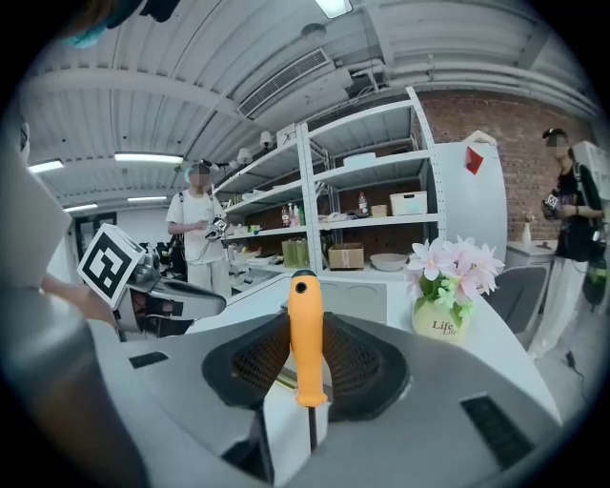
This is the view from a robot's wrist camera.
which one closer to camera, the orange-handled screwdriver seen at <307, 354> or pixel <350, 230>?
The orange-handled screwdriver seen at <307, 354> is nearer the lens.
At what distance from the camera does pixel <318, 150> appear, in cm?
151.9 cm.
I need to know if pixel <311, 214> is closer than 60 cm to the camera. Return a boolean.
False
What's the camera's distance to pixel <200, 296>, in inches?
The camera is 6.4 in from pixel <200, 296>.
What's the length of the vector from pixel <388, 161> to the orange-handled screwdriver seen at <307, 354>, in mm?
roughly 1122 mm
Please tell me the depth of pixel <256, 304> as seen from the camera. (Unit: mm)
About 448 mm.
